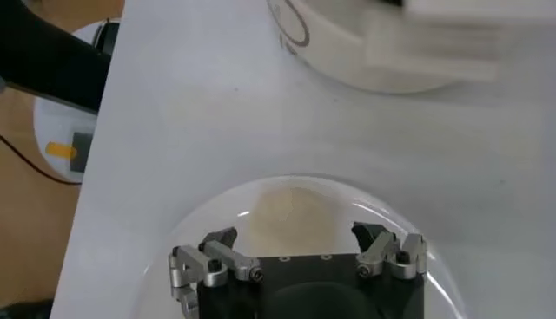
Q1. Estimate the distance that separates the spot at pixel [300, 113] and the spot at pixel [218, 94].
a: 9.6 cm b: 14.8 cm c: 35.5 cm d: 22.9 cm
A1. a

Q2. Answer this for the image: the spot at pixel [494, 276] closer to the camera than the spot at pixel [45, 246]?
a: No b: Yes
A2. b

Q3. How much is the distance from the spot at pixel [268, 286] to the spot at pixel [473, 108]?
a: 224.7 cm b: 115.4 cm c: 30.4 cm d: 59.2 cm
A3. c

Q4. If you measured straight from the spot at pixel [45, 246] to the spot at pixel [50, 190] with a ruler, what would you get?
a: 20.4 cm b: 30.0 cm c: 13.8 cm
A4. a

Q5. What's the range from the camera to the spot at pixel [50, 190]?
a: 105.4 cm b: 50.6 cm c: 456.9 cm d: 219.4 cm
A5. a

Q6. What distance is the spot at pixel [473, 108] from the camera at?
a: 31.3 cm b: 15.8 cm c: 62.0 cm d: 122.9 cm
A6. a

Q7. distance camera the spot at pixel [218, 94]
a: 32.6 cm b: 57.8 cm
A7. a

